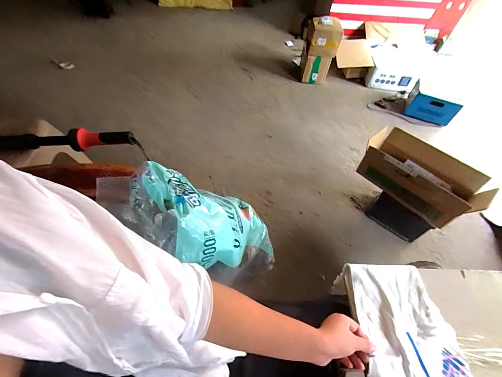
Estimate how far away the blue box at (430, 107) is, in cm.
141.8
